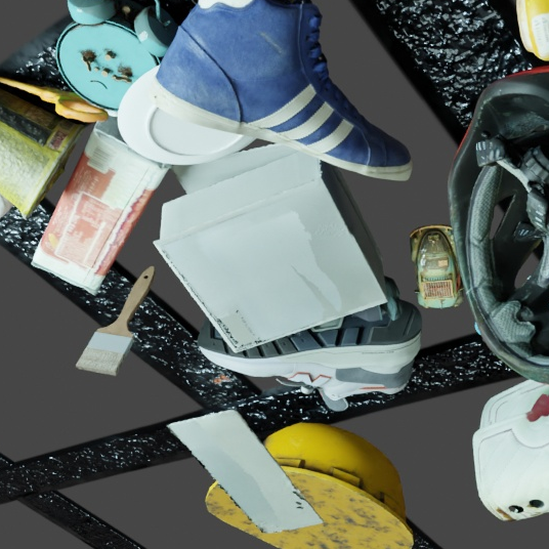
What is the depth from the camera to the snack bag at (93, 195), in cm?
92.6
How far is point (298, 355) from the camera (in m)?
0.97
